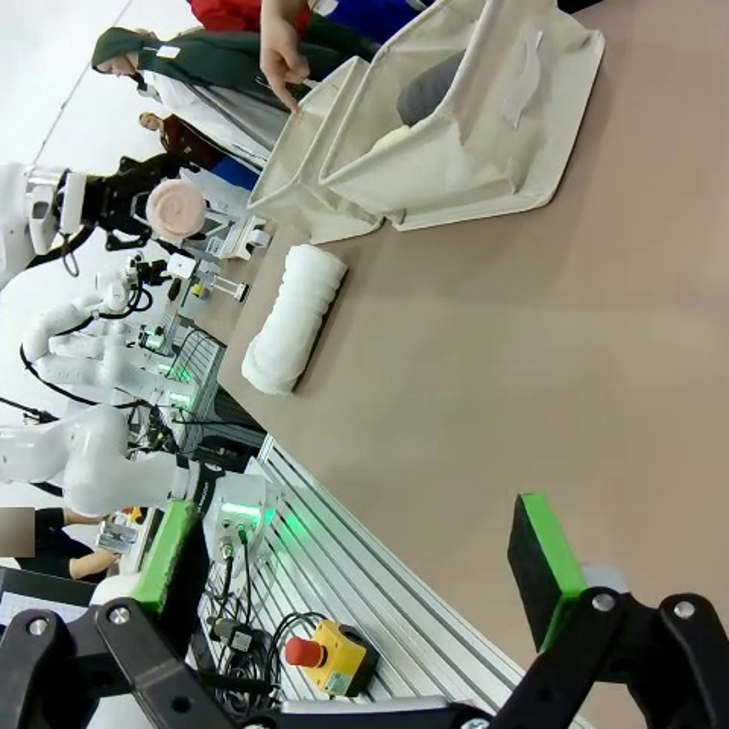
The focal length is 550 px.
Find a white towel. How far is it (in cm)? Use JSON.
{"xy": [278, 353], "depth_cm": 73.1}
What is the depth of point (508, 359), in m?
0.42
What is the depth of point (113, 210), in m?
0.67
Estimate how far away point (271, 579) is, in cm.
94.4
